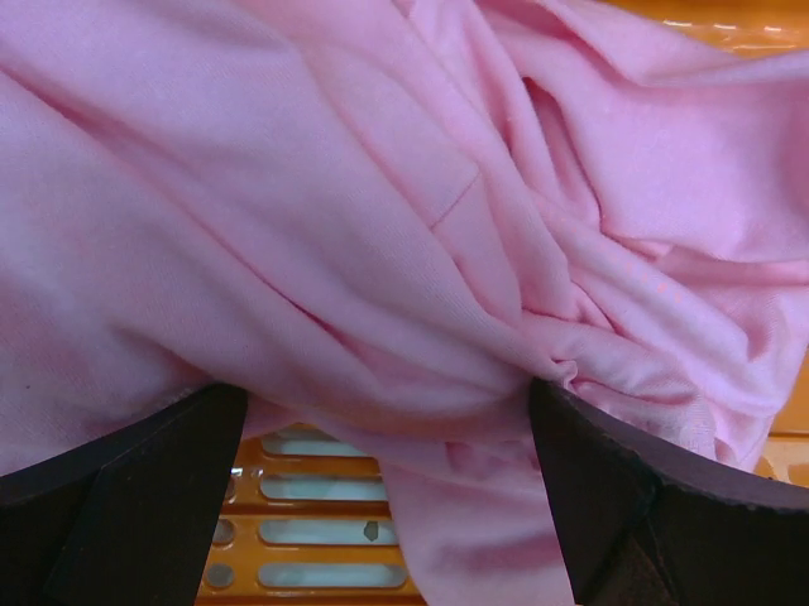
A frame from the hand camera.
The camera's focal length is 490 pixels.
Q1. how far till the fingertips are even with the pink cloth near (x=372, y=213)
In inches, please.
A1. ~0.2 inches

